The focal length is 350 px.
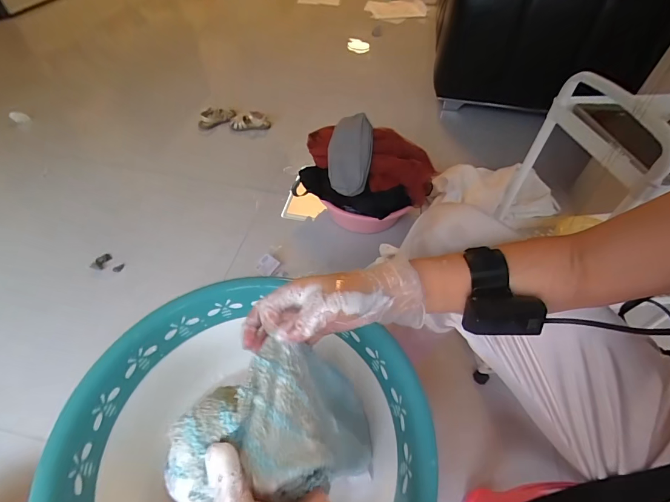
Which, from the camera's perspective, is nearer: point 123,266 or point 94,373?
point 94,373

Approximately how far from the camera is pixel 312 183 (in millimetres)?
1013

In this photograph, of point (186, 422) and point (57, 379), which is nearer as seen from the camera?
point (186, 422)

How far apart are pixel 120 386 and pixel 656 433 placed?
0.57m

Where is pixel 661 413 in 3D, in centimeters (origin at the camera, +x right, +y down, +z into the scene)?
(33.4, 16.6, 36.0)

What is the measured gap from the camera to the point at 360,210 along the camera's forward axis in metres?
0.94

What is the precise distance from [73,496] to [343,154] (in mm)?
760

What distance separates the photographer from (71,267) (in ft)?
2.98

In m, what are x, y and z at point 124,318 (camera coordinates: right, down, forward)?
(-0.537, 0.171, 0.903)

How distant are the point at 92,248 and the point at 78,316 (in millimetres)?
191

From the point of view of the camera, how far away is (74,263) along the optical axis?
91.4 centimetres

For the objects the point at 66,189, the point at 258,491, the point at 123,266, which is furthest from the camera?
the point at 66,189

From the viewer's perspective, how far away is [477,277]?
0.34 metres

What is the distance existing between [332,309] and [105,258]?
0.89m

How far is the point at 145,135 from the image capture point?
5.537ft

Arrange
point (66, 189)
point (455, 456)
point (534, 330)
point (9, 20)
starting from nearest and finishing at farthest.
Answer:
1. point (534, 330)
2. point (455, 456)
3. point (66, 189)
4. point (9, 20)

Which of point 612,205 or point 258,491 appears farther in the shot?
point 612,205

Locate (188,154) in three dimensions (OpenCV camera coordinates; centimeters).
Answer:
(-48.8, -32.5, 118.1)

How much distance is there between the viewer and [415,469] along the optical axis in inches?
13.62

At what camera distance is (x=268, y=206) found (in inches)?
43.60

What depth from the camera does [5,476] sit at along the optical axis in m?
0.64

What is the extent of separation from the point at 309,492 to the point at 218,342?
306mm

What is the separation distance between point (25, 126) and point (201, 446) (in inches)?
66.95
